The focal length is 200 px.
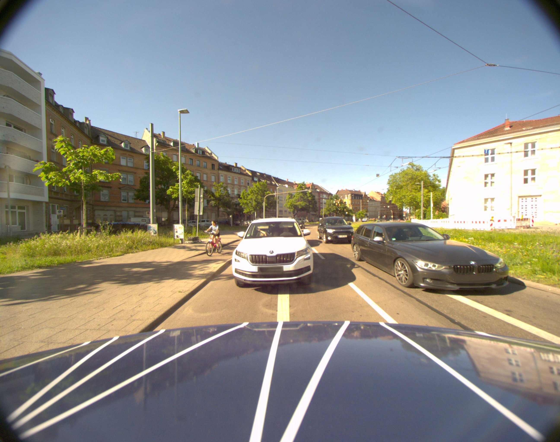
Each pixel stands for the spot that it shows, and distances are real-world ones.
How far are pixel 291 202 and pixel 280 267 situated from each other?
5179cm

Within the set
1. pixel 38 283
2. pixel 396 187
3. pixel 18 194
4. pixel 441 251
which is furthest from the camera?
pixel 396 187

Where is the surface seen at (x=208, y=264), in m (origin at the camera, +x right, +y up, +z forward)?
(-2.77, -1.58, 7.53)

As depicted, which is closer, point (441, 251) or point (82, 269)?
point (441, 251)

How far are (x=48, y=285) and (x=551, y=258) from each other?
12946 millimetres

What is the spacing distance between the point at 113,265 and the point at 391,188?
6523 cm

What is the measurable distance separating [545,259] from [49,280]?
1358 cm

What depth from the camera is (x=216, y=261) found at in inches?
318

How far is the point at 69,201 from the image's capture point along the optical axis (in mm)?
28309

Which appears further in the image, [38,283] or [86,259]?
[86,259]

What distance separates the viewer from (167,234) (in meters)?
17.3

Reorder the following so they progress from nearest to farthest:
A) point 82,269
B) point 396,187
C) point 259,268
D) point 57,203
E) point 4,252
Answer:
1. point 259,268
2. point 82,269
3. point 4,252
4. point 57,203
5. point 396,187

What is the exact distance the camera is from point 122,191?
39075 millimetres

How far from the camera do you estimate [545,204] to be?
82.9ft

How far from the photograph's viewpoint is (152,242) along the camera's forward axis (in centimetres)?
1064

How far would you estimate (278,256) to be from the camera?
13.4 feet

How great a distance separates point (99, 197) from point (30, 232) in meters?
16.5

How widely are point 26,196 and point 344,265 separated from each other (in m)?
32.9

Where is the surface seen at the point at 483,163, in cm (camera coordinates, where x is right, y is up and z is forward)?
(2952, 866, 2866)

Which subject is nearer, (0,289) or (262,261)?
(262,261)

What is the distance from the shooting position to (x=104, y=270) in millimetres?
6333

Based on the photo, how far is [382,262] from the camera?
199 inches

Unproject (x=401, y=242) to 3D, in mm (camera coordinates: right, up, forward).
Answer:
(3647, -596, 5932)
